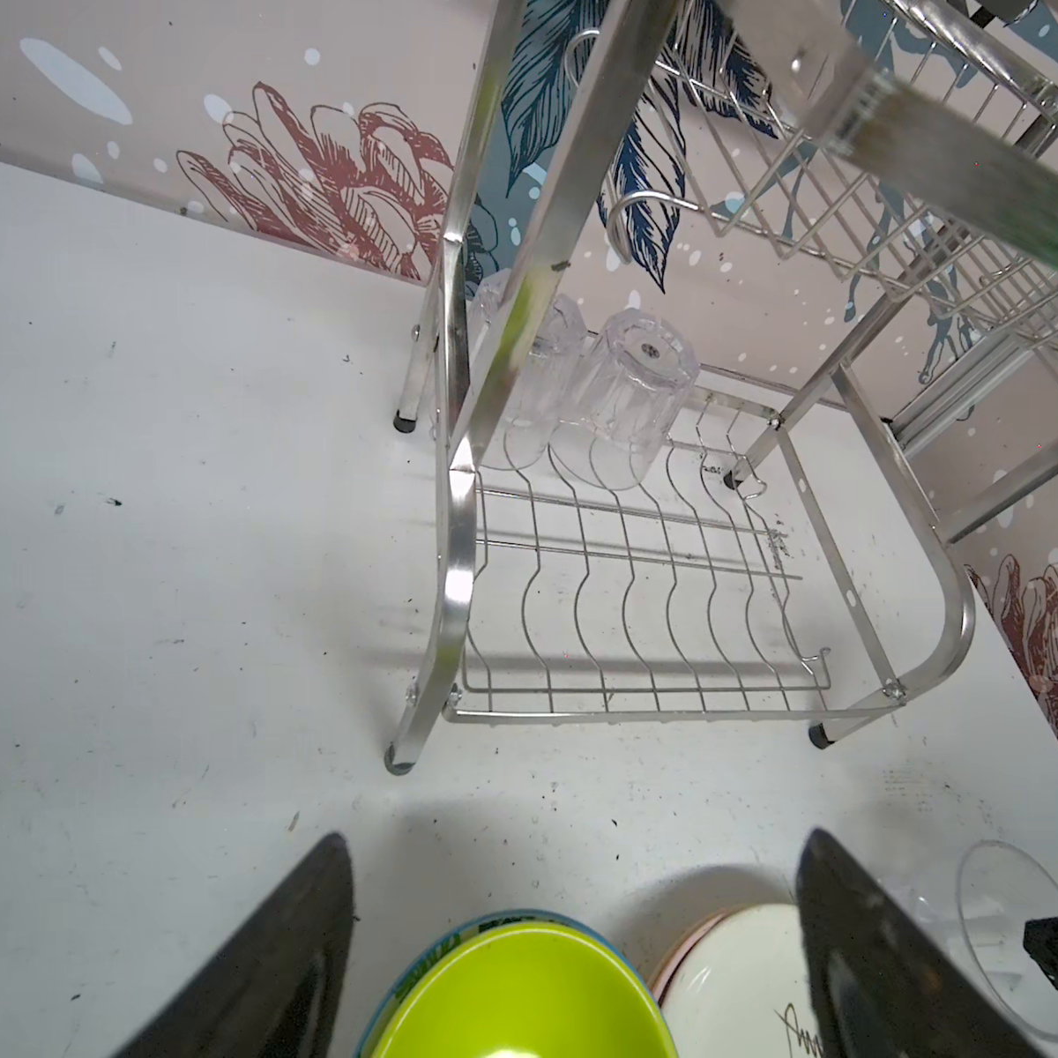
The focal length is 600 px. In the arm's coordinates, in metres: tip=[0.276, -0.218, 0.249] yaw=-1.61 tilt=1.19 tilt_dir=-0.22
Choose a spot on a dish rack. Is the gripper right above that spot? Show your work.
Dish rack: at (896, 182)
Spot straight below the gripper: (341, 972)
Offset right in the picture: about 0.034 m
Offset up in the picture: about 0.098 m
Picture right, in the arm's axes = (cos(yaw), sin(yaw)) = (cos(-1.61), sin(-1.61)) = (-0.039, -0.999)
Picture up, in the arm's axes = (-sin(yaw), cos(yaw)) = (0.999, -0.039)
Move = offset right * picture right + offset up * picture up = 0.034 * (-0.039, -0.999) + 0.098 * (0.999, -0.039) = (0.097, -0.038) m
Goal = tip + move = (0.276, -0.218) + (0.097, -0.038) = (0.373, -0.256) m
Distance to move = sqrt(0.097^2 + (-0.038)^2) = 0.104 m
Lined up (within 0.02 m)? 0.104 >= 0.02, so no
